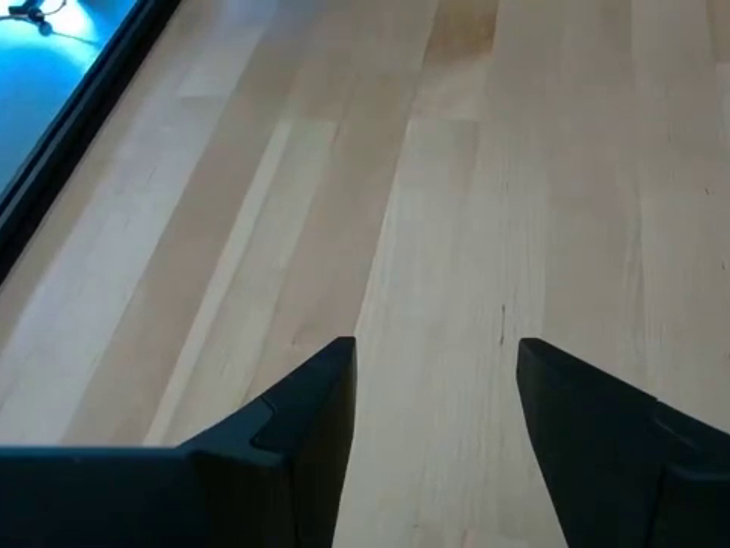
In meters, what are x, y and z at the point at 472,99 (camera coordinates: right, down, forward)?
(0.071, -0.115, 0.324)

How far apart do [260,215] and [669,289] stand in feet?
0.76

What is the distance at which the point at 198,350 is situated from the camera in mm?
269

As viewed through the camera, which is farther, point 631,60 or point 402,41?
point 402,41

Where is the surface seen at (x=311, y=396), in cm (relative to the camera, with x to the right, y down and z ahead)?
(-0.8, 1.9, 7.5)

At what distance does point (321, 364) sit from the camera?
8.9cm

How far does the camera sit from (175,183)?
0.34 meters

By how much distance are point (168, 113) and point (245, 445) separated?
0.37m

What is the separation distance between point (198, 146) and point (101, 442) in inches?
7.92

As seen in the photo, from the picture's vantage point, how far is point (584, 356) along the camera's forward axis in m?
0.23

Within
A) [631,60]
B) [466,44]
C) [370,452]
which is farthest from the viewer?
[466,44]

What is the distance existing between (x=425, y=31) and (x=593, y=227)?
20.6cm

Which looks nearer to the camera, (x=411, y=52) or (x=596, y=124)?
(x=596, y=124)

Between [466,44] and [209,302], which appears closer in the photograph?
[209,302]

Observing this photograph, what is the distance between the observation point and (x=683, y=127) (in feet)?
0.92

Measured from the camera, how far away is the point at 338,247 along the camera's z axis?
0.935 feet

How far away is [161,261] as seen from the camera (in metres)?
0.30

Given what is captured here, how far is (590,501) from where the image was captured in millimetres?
73

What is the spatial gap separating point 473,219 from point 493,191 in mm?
23

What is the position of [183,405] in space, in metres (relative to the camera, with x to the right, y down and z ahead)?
(-0.093, 0.068, 0.255)

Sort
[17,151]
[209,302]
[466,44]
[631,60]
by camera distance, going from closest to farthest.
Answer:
[209,302]
[631,60]
[466,44]
[17,151]

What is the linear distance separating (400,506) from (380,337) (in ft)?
0.26

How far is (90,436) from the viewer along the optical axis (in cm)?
25.6
